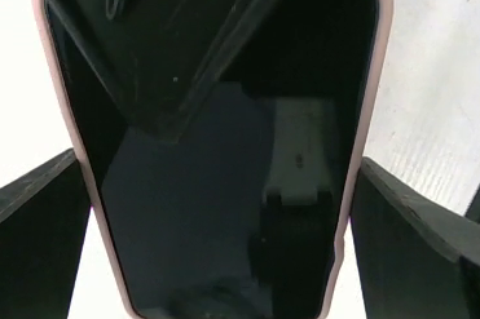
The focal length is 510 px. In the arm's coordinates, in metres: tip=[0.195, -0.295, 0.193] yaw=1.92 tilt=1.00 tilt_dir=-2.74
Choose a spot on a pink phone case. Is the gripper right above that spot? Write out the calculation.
Pink phone case: pixel (364, 88)
Spot straight below the gripper: (220, 166)
Offset right in the picture ≈ 0.038 m
Offset up in the picture ≈ 0.018 m
Picture right, in the arm's axes = (cos(yaw), sin(yaw)) = (cos(1.92), sin(1.92)) = (-0.342, 0.940)
Picture up, in the arm's axes = (-sin(yaw), cos(yaw)) = (-0.940, -0.342)
Move = offset right × picture right + offset up × picture up = 0.038 × (-0.342, 0.940) + 0.018 × (-0.940, -0.342) = (-0.030, 0.030) m
New position = tip + move = (0.195, -0.295) + (-0.030, 0.030) = (0.165, -0.265) m
Distance to move = √((-0.030)² + 0.030²) = 0.042 m
Lined up (within 0.02 m)? 0.042 ≥ 0.02, so no
